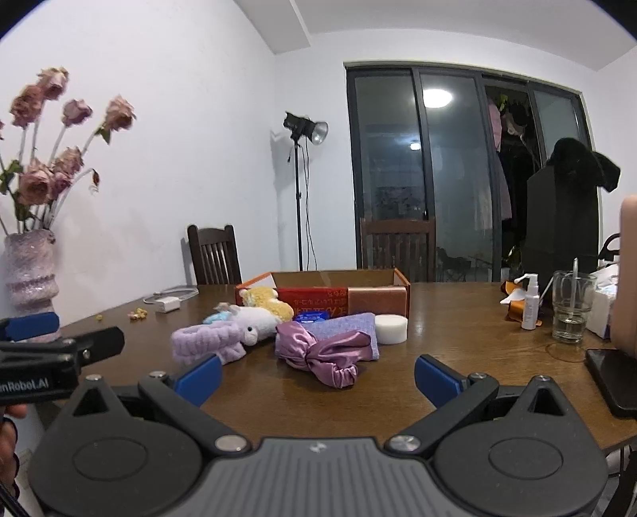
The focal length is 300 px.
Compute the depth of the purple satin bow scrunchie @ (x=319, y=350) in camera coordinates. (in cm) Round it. I'd estimate 32 cm.
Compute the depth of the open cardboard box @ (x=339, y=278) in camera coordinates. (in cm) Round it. I'd estimate 74 cm.
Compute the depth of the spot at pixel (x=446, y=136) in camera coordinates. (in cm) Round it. I'd estimate 201 cm.
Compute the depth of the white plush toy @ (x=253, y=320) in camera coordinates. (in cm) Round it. I'd estimate 42 cm.
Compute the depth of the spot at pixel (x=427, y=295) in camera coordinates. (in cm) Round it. I'd estimate 72 cm.
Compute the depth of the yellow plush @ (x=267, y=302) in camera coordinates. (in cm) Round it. I'd estimate 47 cm.
